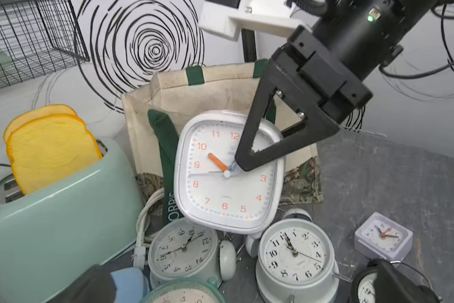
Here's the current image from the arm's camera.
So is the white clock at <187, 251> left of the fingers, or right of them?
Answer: Left.
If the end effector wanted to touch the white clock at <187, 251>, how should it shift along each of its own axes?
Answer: Left 0.082 m, then down 0.274 m, then forward 0.229 m.
